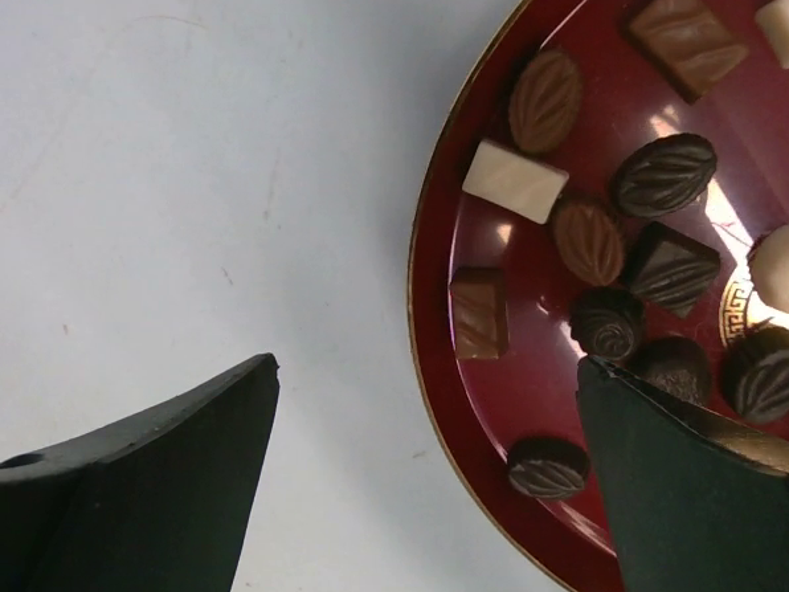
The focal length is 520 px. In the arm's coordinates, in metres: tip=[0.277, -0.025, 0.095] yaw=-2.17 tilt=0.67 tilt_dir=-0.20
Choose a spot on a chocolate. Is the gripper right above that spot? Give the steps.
Chocolate: pixel (678, 32)
Going straight down, the gripper lands at: (471, 307)
Offset right in the picture ≈ 0.064 m
Offset up in the picture ≈ 0.094 m
Picture right, in the arm's axes = (cos(yaw), sin(yaw)) = (cos(-2.17), sin(-2.17)) = (-0.564, -0.826)
Picture up, in the arm's axes = (-sin(yaw), cos(yaw)) = (0.826, -0.564)
Move = offset right * picture right + offset up * picture up = 0.064 * (-0.564, -0.826) + 0.094 * (0.826, -0.564) = (0.042, -0.106) m
Goal = tip + move = (0.277, -0.025) + (0.042, -0.106) = (0.319, -0.131) m
Distance to move = sqrt(0.042^2 + (-0.106)^2) = 0.114 m
Lined up (within 0.02 m)? 0.114 >= 0.02, so no
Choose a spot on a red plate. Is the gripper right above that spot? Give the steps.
Red plate: pixel (775, 122)
Going straight down, the gripper lands at: (471, 307)
Offset right in the picture ≈ 0.099 m
Offset up in the picture ≈ 0.068 m
Picture right, in the arm's axes = (cos(yaw), sin(yaw)) = (cos(-2.17), sin(-2.17)) = (-0.564, -0.826)
Picture up, in the arm's axes = (-sin(yaw), cos(yaw)) = (0.826, -0.564)
Move = offset right * picture right + offset up * picture up = 0.099 * (-0.564, -0.826) + 0.068 * (0.826, -0.564) = (0.000, -0.120) m
Goal = tip + move = (0.277, -0.025) + (0.000, -0.120) = (0.277, -0.145) m
Distance to move = sqrt(0.000^2 + (-0.120)^2) = 0.120 m
Lined up (within 0.02 m)? 0.120 >= 0.02, so no
